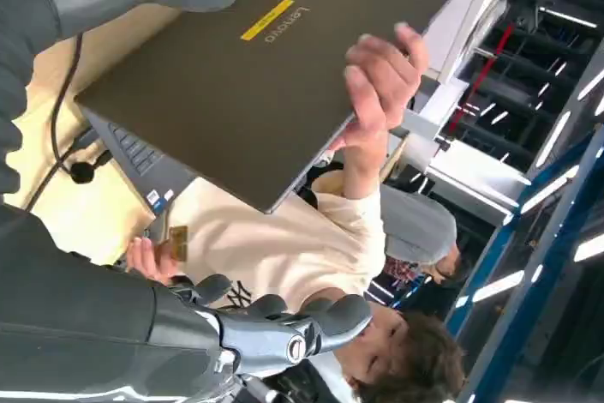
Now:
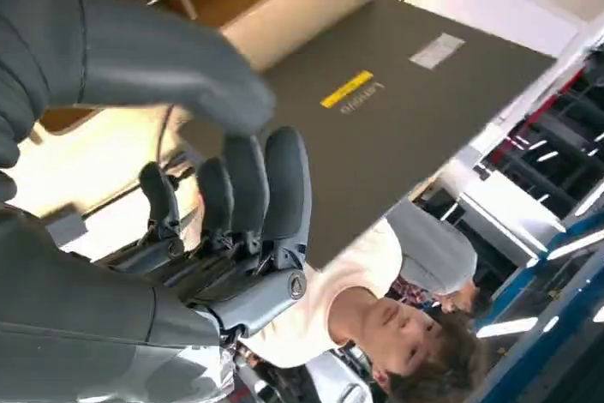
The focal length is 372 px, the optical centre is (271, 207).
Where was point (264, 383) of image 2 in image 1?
[275, 393]
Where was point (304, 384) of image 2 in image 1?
[314, 382]
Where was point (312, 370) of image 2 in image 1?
[318, 367]
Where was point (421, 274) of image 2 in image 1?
[407, 250]
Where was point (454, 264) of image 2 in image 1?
[436, 233]
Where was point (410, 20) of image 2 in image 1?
out of view
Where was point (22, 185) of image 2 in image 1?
out of view
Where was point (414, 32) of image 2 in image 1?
out of view
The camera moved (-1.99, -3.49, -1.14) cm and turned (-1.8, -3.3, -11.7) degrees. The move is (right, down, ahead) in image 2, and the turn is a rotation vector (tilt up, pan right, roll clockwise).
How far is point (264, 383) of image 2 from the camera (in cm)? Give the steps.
In image 1: (275, 393)
Lens distortion: small
With the camera's turn undone = (275, 393) rotated by (1.8, 3.3, 11.7) degrees = (260, 378)
Shift in y = 378 - 383 = -5 px, too small to triangulate
Estimated depth ≈ 200.8 cm
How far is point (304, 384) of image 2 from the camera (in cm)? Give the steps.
In image 1: (314, 382)
Lens distortion: small
With the camera's turn undone = (314, 382) rotated by (1.8, 3.3, 11.7) degrees = (300, 376)
Shift in y = 376 - 384 = -8 px, too small to triangulate
Estimated depth ≈ 196.2 cm
